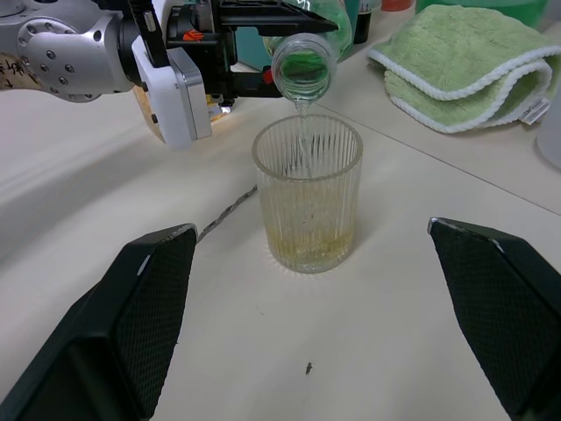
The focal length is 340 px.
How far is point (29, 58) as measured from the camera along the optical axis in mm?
217

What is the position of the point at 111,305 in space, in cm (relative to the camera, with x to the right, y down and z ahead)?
(-2.9, 1.7, 6.0)

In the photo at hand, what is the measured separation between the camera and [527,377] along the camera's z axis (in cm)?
6.5

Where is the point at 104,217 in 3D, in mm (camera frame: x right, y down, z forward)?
(-160, 9, 315)

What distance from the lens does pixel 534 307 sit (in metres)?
0.062

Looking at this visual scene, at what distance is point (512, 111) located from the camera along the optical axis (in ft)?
1.108

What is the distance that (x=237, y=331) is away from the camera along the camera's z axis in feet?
0.766

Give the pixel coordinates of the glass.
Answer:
(308, 189)

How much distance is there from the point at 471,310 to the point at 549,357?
0.075 feet

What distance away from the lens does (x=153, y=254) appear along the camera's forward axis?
7.2 cm

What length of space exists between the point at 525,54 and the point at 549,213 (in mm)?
150

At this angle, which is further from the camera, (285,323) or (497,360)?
(285,323)

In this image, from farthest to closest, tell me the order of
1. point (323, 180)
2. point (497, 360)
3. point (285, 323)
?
point (285, 323), point (323, 180), point (497, 360)

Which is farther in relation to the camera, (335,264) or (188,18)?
(335,264)

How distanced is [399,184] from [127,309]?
295 millimetres

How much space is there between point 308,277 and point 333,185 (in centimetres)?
8.9

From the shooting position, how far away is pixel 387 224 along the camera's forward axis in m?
0.287

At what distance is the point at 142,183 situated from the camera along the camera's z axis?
343 mm
